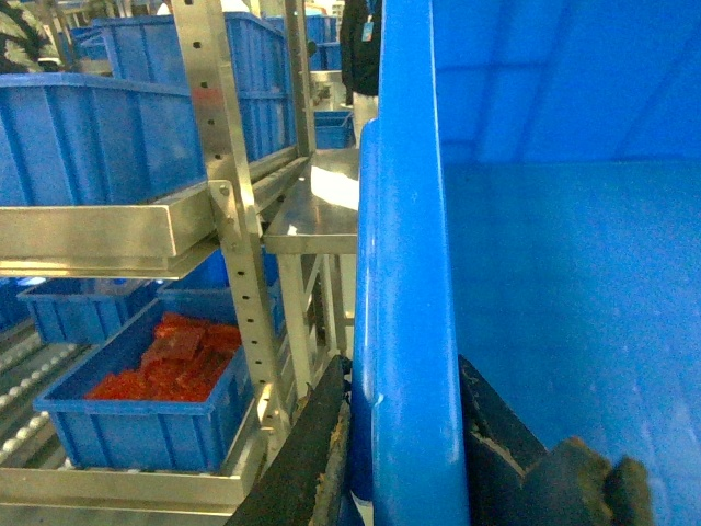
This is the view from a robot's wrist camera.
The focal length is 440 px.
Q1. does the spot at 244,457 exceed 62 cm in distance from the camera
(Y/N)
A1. Y

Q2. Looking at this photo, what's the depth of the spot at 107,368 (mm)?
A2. about 1040 mm

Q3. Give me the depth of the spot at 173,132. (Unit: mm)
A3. about 715 mm

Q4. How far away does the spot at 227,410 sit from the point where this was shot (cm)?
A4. about 88.4 cm

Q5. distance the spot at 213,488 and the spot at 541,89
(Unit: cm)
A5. about 89.9 cm

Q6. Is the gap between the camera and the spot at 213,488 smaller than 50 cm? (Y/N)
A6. N

